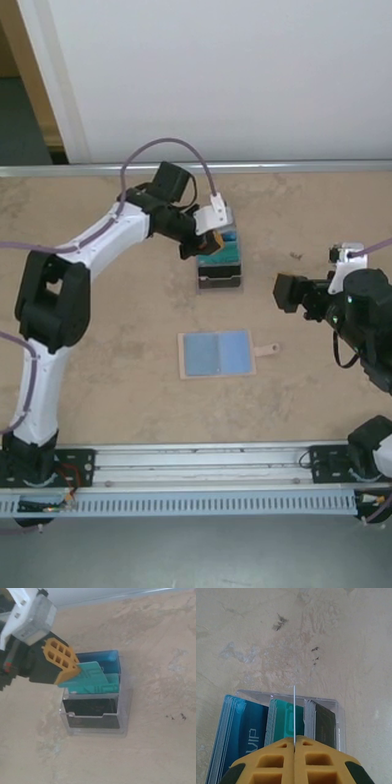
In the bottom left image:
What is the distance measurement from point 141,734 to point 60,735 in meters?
0.145

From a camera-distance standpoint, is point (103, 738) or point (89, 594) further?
point (89, 594)

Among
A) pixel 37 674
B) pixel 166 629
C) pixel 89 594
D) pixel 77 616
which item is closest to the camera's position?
pixel 37 674

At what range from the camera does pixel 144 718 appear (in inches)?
14.95

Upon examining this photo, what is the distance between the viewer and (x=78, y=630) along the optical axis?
0.581m

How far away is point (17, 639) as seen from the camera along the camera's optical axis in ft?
0.892

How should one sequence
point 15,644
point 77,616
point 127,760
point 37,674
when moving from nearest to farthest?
point 15,644 → point 37,674 → point 127,760 → point 77,616

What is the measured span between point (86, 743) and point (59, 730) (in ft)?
0.209

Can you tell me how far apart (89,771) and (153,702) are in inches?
5.94

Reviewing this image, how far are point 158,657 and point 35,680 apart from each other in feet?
0.779

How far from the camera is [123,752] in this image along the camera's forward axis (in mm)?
360

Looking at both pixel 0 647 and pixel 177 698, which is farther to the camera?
pixel 177 698

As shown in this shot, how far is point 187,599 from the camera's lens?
0.506 metres

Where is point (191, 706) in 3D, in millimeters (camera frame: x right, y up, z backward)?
(147, -32, -361)

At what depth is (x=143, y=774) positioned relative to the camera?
1.082ft

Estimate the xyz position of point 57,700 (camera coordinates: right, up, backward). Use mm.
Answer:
(-80, -28, -472)

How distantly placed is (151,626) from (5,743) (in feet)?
1.239

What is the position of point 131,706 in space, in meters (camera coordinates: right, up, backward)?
(0.058, -0.034, -0.401)

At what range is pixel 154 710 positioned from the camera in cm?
38.2

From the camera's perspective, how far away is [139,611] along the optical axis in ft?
1.779

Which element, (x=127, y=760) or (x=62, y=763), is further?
(x=62, y=763)

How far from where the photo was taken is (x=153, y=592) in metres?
0.581

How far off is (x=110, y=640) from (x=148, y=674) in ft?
0.451
